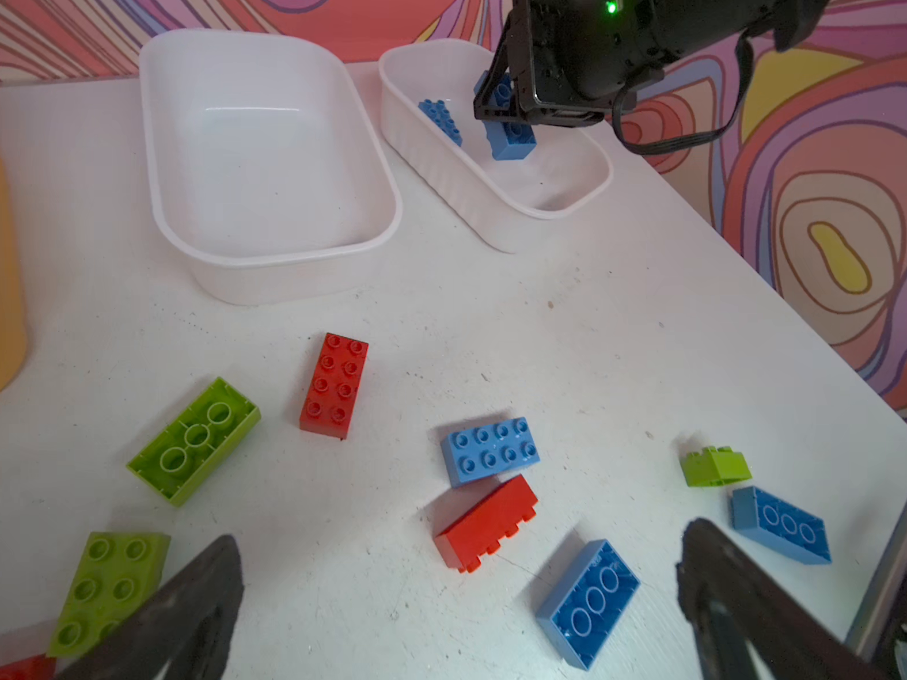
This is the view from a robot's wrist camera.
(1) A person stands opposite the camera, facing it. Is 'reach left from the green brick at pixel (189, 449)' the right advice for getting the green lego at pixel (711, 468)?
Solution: yes
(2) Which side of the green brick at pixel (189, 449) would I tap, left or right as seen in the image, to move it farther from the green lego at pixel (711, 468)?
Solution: right
